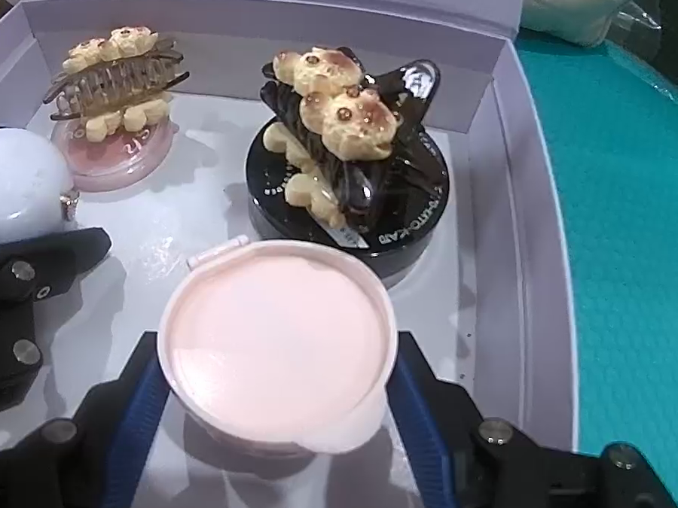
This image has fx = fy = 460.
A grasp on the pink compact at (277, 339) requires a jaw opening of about 5.6 cm.
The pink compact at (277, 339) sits 11.0 cm from the camera.
